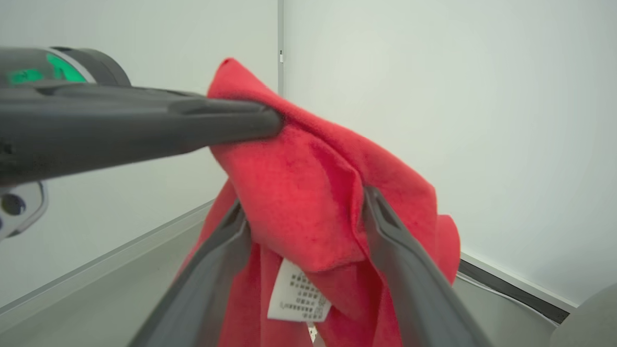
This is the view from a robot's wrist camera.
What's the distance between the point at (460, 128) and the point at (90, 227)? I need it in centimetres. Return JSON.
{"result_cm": 88.1}
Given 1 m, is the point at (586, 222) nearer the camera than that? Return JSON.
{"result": true}
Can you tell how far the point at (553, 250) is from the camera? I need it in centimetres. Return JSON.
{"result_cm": 54.5}
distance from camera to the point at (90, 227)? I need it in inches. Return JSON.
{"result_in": 22.3}
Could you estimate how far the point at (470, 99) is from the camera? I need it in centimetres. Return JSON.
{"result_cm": 56.6}
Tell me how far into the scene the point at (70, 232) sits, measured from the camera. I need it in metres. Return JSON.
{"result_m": 0.538}
